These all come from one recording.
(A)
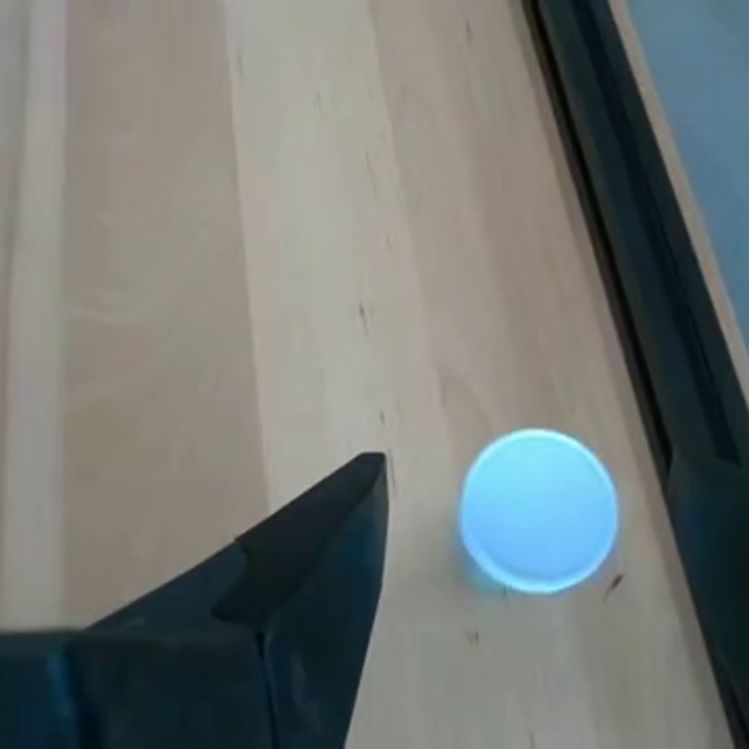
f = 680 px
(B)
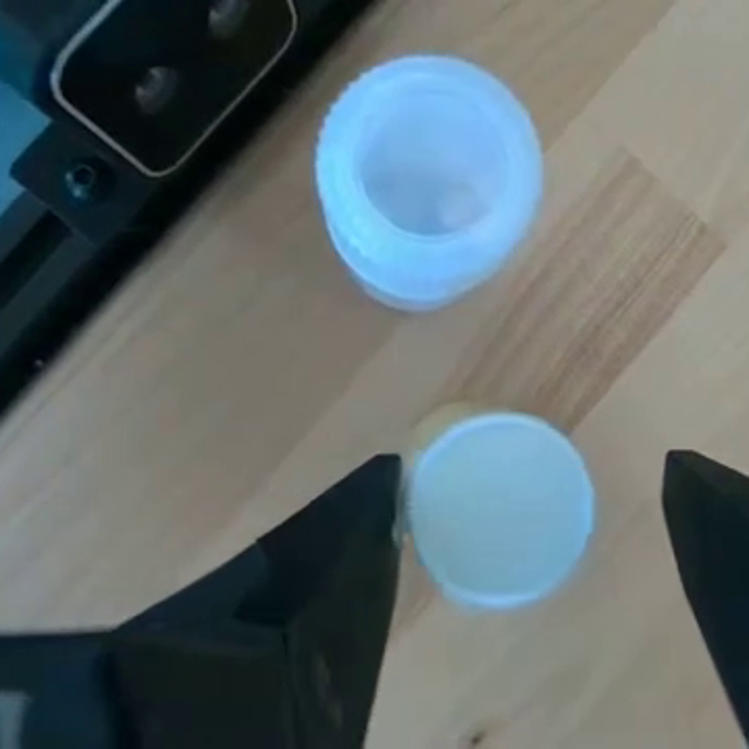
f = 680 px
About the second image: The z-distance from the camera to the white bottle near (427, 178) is 9 centimeters.
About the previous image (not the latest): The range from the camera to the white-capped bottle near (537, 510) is 11 centimeters.
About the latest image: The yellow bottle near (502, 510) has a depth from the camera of 9 centimeters.
